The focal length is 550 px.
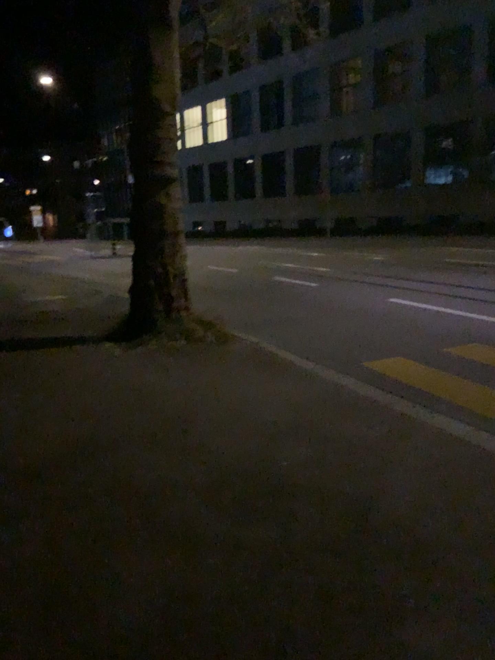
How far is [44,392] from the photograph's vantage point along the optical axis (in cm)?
497

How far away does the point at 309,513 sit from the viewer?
293 centimetres

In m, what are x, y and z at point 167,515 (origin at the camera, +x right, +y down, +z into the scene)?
(-0.41, 1.01, 2.89)

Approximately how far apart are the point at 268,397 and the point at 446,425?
1.48 m

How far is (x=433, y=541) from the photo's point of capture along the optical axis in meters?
2.65

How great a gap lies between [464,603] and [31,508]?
2.19m

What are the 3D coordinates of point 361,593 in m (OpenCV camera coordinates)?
(0.47, 1.12, 2.29)

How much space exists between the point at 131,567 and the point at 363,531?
1.14 m

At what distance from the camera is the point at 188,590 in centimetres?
231

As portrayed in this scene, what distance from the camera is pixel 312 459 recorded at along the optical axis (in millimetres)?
3617

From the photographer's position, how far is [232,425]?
4.20 meters

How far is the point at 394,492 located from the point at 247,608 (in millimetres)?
1284

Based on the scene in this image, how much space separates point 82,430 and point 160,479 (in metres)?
1.06

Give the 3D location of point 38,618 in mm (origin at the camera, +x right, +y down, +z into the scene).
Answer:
(-806, 1149, 2143)

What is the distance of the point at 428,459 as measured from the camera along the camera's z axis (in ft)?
11.8

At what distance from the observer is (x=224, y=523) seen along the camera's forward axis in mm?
2824

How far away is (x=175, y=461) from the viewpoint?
11.7 ft
